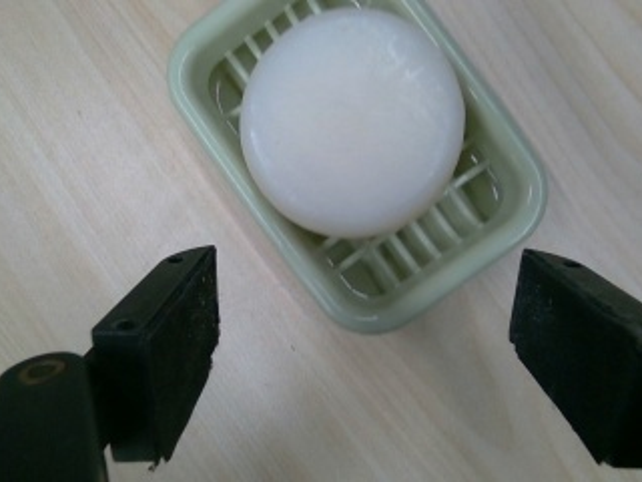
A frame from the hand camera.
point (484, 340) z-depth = 17 centimeters
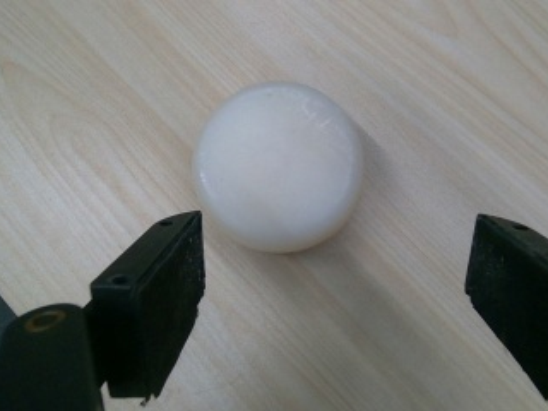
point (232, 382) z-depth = 16 centimeters
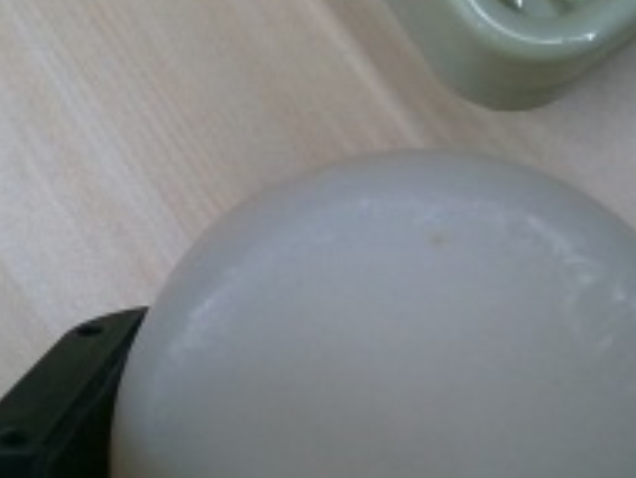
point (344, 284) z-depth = 7 centimeters
